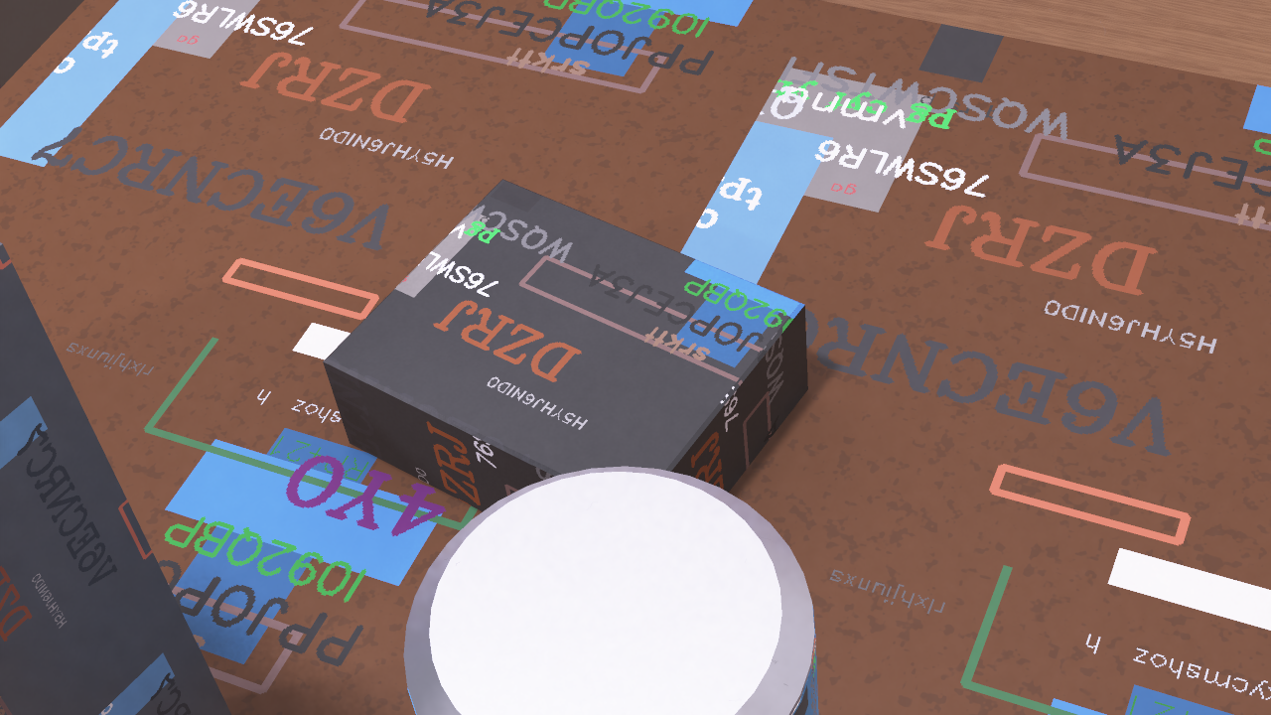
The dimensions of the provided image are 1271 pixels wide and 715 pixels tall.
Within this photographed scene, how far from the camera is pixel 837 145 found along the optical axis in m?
0.489

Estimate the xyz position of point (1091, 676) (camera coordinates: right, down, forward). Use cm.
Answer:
(9.2, 6.4, 37.9)

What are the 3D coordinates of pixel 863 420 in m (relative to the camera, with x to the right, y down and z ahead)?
(0.052, 0.014, 0.428)

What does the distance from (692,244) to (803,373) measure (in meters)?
0.058

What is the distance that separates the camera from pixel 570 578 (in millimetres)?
243

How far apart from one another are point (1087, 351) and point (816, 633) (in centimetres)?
9.9

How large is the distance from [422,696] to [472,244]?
20.9cm

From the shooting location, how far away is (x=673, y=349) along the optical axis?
1.334 ft

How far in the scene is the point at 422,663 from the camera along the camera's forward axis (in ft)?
0.781

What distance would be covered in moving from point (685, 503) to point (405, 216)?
252mm

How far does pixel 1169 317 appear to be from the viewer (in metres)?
0.440

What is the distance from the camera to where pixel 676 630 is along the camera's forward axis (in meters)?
0.236

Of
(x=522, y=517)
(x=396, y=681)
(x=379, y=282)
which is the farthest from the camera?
(x=379, y=282)

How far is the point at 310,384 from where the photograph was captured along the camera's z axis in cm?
45.1

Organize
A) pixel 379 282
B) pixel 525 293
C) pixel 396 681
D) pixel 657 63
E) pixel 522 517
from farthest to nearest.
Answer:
pixel 657 63 > pixel 379 282 > pixel 525 293 > pixel 396 681 > pixel 522 517

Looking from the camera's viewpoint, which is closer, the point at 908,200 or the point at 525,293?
the point at 525,293

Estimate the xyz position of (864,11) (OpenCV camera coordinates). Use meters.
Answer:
(0.064, -0.096, 0.524)

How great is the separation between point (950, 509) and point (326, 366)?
14.0cm

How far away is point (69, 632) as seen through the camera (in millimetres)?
277

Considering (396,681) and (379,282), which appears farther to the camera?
(379,282)

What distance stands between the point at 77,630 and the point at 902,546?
0.616 feet

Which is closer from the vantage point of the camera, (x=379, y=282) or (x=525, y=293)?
(x=525, y=293)

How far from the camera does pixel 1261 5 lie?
1.835m
